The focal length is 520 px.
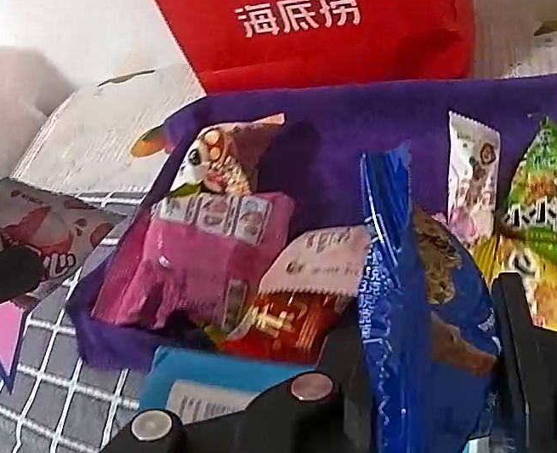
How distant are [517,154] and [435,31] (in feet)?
0.335

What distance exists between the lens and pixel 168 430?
7.9cm

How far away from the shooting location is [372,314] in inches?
3.49

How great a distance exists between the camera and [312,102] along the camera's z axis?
1.220ft

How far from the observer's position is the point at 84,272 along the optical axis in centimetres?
39.9

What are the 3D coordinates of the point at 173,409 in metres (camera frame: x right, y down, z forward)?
(-0.052, 0.082, 0.227)

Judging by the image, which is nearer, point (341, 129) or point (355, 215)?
point (355, 215)

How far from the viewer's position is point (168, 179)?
37.8 cm

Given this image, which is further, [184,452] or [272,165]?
[272,165]

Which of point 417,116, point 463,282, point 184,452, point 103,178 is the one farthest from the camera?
point 103,178

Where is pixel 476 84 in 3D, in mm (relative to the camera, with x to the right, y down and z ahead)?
(127, -92, 314)

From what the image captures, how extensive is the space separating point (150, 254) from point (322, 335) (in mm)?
108

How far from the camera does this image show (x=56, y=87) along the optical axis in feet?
2.154

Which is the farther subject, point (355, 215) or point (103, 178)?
point (103, 178)

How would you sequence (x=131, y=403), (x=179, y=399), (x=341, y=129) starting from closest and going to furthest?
(x=179, y=399)
(x=131, y=403)
(x=341, y=129)

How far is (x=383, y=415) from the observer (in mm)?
80

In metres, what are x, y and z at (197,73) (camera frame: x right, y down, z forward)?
(-0.073, -0.124, 0.430)

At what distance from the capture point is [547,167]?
9.36 inches

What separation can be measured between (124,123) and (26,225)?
0.349 metres

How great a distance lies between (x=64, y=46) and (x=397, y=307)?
2.083 ft

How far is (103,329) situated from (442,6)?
0.978 ft

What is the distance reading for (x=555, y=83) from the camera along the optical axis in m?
0.289

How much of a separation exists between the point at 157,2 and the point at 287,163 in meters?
0.163
